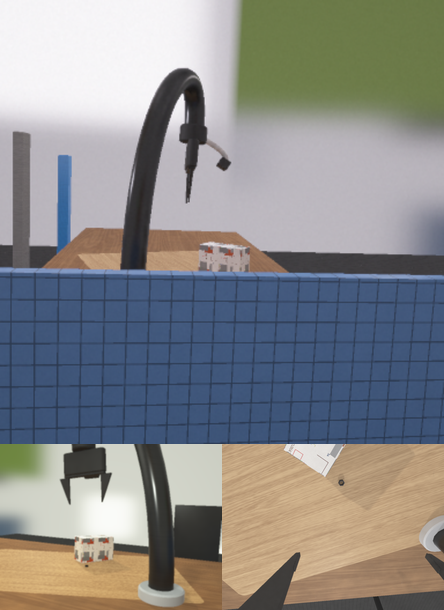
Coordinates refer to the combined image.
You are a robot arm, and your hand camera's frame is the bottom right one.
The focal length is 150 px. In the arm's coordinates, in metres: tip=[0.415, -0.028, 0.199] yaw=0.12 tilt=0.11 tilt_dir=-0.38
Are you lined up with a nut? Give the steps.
Nut: at (342, 483)
Going straight down, the gripper lands at: (338, 486)
Gap right in the image ~ 0.009 m
Gap up in the image ~ 0.006 m
Image right, in the arm's axes = (cos(yaw), sin(yaw)) = (cos(0.12), sin(0.12)) = (0.993, 0.120)
Image up, in the arm's axes = (-sin(yaw), cos(yaw)) = (-0.120, 0.993)
Move = gap right * image right + gap up * image up = 0.009 * (0.993, 0.120) + 0.006 * (-0.120, 0.993) = (0.008, 0.007) m
Target = tip + move = (0.415, -0.028) + (0.008, 0.007) = (0.423, -0.021) m
Length of the move = sqrt(0.008**2 + 0.007**2) = 0.011 m
Lined up (within 0.02 m)? 0.011 < 0.02, so yes
